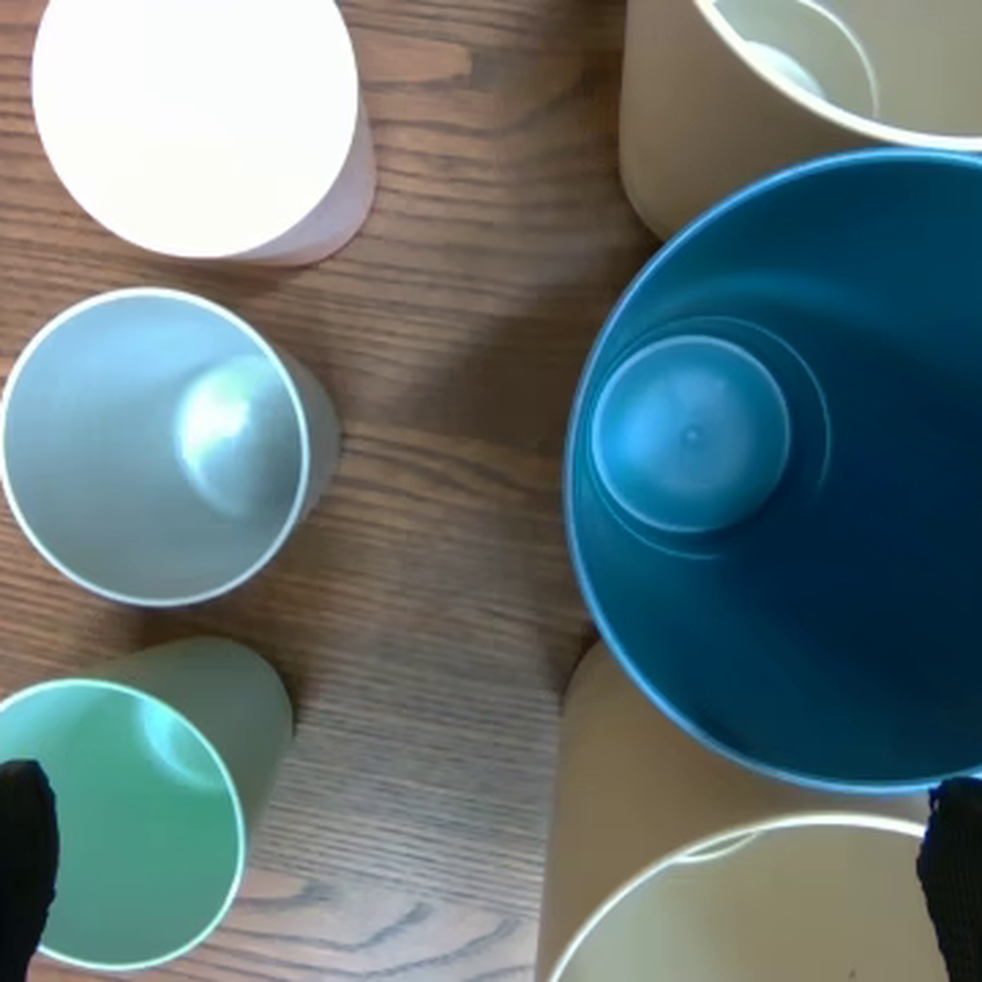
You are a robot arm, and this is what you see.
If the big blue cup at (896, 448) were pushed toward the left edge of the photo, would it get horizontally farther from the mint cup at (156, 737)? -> No
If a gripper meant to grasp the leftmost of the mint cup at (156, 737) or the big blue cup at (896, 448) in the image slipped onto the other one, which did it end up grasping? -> The big blue cup
